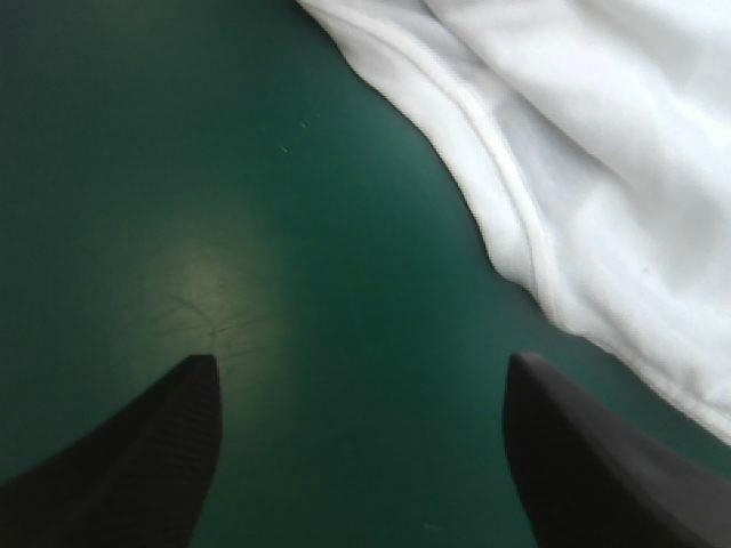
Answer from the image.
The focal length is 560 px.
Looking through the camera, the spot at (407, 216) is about 0.23 meters away.
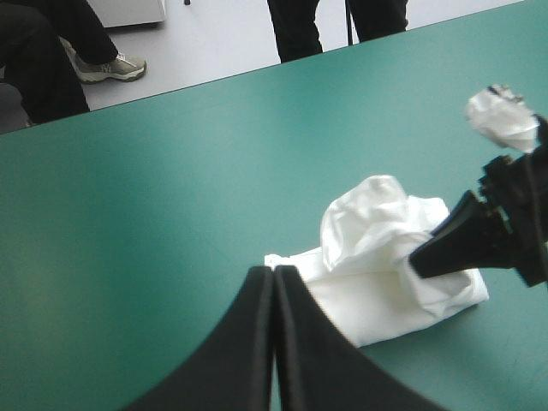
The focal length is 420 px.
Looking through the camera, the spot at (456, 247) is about 0.36 meters away.
